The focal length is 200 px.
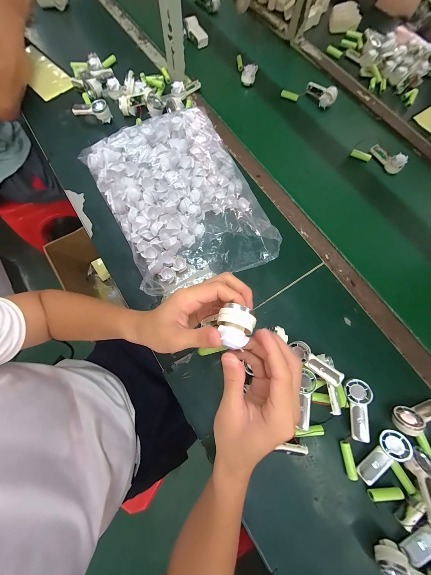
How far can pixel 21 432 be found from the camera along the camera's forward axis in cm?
21.7

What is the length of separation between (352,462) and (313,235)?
42.0cm

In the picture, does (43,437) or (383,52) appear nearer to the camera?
(43,437)

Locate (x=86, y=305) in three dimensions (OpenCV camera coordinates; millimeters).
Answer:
(-194, 27, 308)

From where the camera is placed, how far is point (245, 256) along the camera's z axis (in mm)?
437

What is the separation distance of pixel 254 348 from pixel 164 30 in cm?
74.6

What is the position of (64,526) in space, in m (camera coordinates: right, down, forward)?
(-0.170, 0.268, 0.228)

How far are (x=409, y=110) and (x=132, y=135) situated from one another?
772mm

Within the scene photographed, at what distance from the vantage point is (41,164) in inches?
26.26

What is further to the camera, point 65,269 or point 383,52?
point 65,269

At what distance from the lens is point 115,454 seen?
0.350m

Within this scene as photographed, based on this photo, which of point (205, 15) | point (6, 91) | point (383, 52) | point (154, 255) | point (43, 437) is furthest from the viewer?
point (205, 15)

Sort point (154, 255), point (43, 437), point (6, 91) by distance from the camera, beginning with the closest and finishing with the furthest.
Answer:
point (43, 437) → point (154, 255) → point (6, 91)

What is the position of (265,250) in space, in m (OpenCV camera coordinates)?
(0.109, -0.081, 0.441)

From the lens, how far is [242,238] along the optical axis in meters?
0.444

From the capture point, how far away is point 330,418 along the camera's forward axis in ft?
1.169

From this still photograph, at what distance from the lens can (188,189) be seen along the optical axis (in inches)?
16.86

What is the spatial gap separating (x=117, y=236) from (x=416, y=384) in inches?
25.50

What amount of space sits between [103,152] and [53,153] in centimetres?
18.9

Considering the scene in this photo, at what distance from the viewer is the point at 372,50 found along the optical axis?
1.927ft

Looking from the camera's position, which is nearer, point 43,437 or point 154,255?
point 43,437

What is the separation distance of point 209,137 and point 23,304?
451mm

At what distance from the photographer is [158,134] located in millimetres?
423
